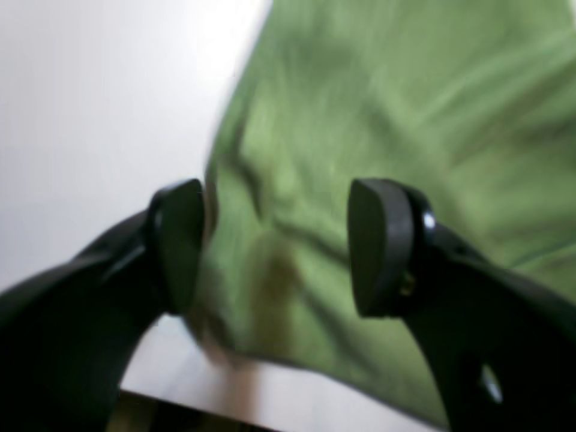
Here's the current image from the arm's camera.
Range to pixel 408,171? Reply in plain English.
The camera is 18.6 centimeters from pixel 408,171.
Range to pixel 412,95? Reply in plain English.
The camera is 18.2 centimeters from pixel 412,95.
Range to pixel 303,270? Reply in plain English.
The camera is 17.1 centimeters from pixel 303,270.
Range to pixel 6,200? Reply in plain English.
The camera is 12.5 centimeters from pixel 6,200.
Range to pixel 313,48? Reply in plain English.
The camera is 16.0 centimeters from pixel 313,48.
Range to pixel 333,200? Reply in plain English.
The camera is 17.1 centimeters from pixel 333,200.
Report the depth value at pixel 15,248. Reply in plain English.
12.8 centimeters or so.
